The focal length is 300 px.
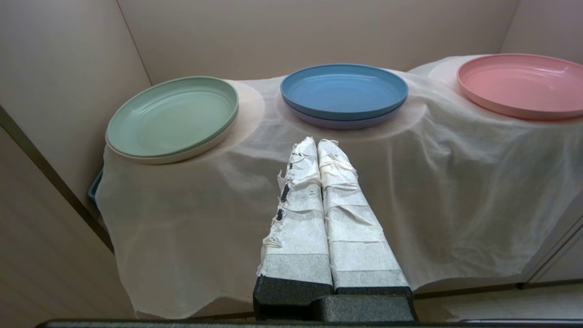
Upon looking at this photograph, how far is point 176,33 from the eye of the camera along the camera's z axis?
1.951 feet

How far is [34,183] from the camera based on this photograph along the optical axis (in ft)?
1.15

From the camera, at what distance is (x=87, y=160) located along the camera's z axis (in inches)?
16.48

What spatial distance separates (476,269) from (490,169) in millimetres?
225

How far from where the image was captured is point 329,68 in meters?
0.53

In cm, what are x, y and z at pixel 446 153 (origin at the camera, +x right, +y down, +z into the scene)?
(21.8, -1.9, 41.8)

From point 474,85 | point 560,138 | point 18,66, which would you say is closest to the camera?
point 18,66

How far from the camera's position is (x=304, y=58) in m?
0.65

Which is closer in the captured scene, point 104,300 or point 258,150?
point 258,150

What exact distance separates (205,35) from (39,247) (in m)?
0.46

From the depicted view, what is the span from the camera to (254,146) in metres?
0.41

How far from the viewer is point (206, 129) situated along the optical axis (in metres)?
0.42

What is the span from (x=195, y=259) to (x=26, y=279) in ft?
0.99

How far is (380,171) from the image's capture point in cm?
40.4

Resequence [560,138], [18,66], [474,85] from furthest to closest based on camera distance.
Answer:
[474,85] > [560,138] > [18,66]

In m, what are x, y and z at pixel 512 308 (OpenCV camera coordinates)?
(0.500, 0.322, 0.667)

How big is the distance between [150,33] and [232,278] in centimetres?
49.9

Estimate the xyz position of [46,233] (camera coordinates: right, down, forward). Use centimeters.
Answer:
(-34.3, 9.2, 41.0)

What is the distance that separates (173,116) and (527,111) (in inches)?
19.94

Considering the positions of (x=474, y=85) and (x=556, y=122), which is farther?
(x=474, y=85)

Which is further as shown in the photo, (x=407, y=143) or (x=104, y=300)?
(x=104, y=300)

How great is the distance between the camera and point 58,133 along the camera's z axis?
0.37 meters

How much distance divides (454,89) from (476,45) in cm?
26.0
